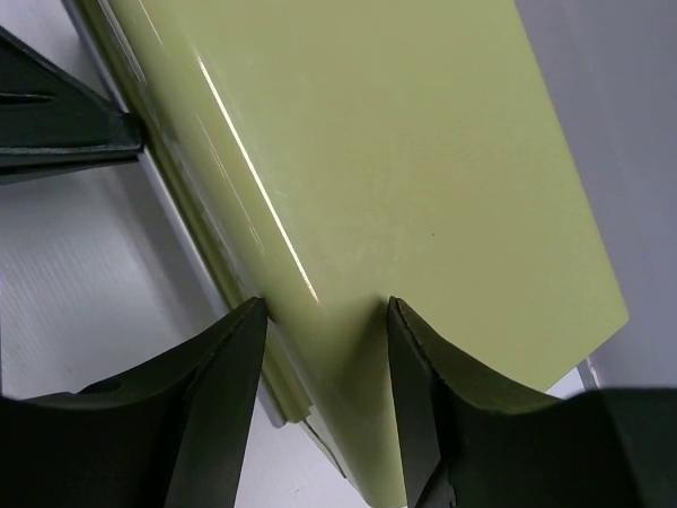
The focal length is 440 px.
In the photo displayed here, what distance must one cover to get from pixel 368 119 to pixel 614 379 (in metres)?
0.46

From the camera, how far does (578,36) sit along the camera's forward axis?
33.7cm

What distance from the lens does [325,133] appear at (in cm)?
14.3

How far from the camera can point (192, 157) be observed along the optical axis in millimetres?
136

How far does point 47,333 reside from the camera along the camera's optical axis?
0.954 feet

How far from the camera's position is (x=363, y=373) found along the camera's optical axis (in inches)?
5.71

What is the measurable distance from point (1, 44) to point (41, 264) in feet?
0.54

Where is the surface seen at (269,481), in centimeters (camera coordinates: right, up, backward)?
(-5.4, -17.7, -34.1)

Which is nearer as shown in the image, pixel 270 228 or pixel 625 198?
pixel 270 228

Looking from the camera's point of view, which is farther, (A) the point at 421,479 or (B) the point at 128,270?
(B) the point at 128,270

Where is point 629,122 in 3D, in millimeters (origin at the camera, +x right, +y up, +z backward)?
(223, 101, -334)

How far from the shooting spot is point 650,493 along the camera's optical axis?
29 millimetres

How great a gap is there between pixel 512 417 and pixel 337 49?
133 millimetres

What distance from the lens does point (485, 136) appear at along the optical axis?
0.16 metres

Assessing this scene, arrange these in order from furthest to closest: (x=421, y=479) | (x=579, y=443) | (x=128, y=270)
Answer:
(x=128, y=270) → (x=421, y=479) → (x=579, y=443)

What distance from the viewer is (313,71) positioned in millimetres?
142

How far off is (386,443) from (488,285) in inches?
2.64

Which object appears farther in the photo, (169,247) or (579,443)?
(169,247)

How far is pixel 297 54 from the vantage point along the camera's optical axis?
0.460ft

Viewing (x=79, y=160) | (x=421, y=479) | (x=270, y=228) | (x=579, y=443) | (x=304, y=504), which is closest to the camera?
(x=579, y=443)

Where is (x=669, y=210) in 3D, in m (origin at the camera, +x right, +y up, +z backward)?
(0.258, 0.034, -0.337)

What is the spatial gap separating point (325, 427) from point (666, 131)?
0.33 metres

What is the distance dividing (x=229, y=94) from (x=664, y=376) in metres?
0.47
